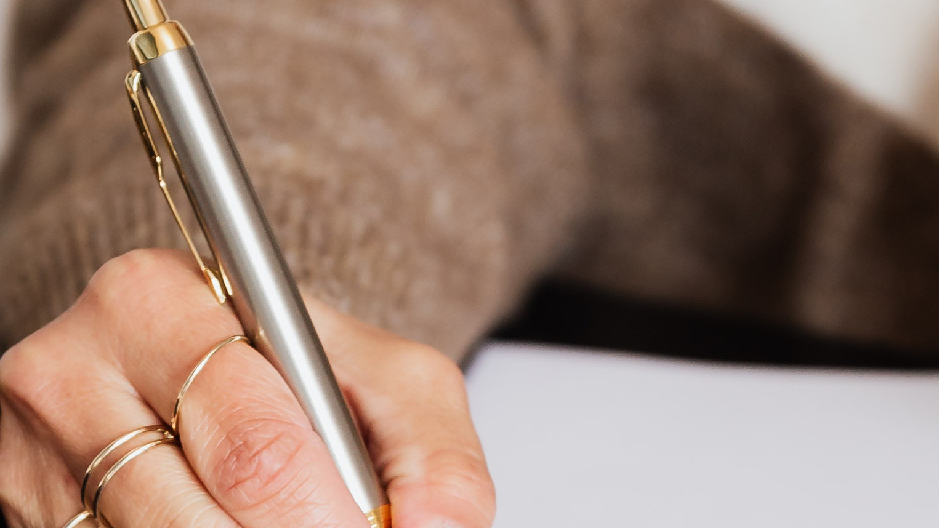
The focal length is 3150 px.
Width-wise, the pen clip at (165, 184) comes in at 0.5 cm.
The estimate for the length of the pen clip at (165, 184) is 4.1 cm.
